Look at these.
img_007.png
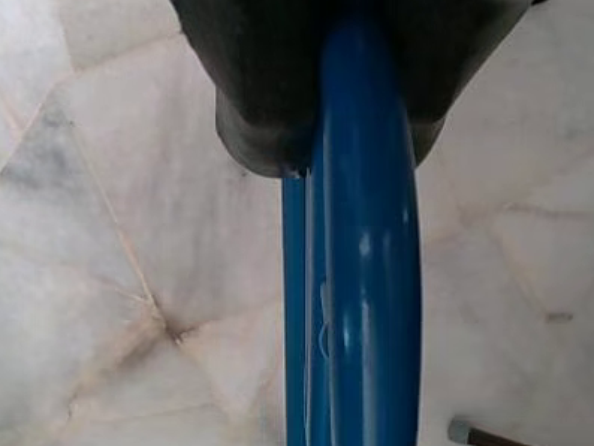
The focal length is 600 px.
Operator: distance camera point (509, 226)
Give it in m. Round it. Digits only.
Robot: 0.66
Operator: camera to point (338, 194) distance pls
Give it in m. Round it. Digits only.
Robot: 0.06
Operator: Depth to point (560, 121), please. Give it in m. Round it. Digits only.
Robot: 0.64
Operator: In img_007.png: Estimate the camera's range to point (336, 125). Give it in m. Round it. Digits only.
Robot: 0.06
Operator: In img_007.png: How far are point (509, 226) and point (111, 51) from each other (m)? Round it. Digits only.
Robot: 0.48
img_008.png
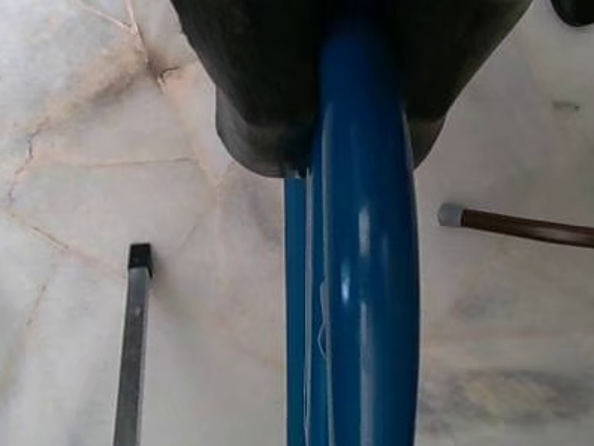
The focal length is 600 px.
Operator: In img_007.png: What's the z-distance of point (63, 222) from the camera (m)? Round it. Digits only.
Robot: 0.66
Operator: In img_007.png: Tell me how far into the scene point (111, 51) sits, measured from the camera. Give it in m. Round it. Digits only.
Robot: 0.63
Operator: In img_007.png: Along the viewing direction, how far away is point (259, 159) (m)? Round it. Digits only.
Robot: 0.08
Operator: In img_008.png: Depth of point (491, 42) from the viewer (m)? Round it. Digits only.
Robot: 0.07
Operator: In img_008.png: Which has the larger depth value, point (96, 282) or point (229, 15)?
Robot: point (96, 282)
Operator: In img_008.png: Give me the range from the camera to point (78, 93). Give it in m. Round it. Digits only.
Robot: 0.61
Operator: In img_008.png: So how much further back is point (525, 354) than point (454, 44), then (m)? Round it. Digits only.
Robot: 0.60
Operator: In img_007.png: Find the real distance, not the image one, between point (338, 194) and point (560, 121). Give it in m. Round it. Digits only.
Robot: 0.66
